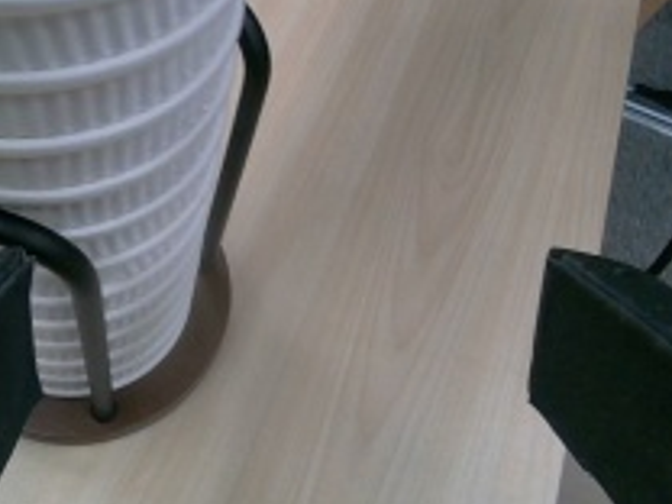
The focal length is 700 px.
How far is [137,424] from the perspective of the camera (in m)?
0.224

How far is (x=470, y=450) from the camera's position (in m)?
0.264

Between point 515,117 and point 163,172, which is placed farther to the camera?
point 515,117

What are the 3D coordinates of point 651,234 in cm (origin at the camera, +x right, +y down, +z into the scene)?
(50.3, -2.9, 123.9)

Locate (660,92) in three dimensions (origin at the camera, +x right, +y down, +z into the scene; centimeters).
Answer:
(57.2, -28.8, 136.4)

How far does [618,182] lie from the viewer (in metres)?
1.275

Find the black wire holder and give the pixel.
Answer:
(72,273)

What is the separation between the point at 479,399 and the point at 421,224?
0.076 metres

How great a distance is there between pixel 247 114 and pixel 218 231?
0.174 ft

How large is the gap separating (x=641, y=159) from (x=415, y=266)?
114.3cm

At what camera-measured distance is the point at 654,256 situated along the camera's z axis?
3.997ft

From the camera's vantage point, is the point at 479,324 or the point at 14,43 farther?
the point at 479,324

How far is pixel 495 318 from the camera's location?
0.295 metres

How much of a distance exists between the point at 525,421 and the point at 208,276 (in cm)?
13.0

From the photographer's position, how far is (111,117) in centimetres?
10.9

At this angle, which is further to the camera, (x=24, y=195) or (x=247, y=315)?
(x=247, y=315)

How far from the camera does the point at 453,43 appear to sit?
368mm

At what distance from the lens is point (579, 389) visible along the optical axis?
0.081 metres
